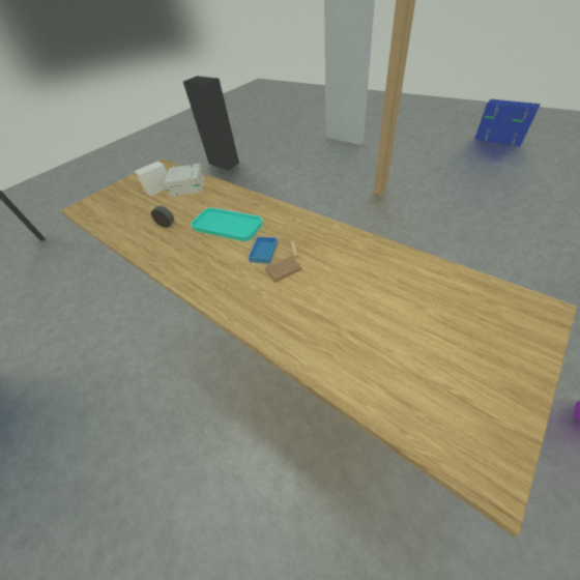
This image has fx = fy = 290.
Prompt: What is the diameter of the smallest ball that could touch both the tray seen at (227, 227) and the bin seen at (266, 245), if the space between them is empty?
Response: 3.2 cm

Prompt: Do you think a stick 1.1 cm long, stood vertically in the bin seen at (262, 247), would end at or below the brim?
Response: yes

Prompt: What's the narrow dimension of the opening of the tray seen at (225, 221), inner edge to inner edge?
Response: 11.9 cm

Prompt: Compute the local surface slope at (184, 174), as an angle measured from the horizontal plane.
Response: 1 deg

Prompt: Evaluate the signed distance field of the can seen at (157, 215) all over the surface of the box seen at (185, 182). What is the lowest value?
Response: 19.4 cm

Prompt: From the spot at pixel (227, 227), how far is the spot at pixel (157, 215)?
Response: 27.5 cm

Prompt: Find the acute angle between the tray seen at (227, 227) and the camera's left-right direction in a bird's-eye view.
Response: 24 deg

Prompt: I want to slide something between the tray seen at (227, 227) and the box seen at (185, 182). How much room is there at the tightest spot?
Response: 18.4 cm

